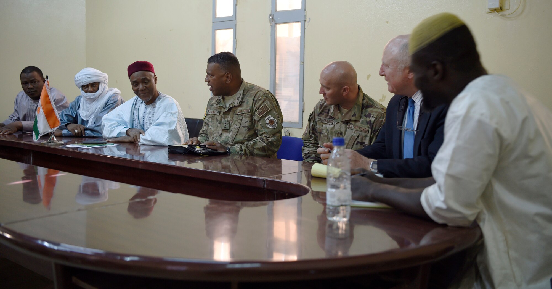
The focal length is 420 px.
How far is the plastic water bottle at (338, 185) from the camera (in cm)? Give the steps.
Edges: (338, 137), (338, 221)
Actual span ≈ 24.6 cm
Apparent span = 221 - 137 = 84 px
Distance from the camera = focal length · actual span / apparent span = 420 · 24.6 / 84 = 123.0 cm
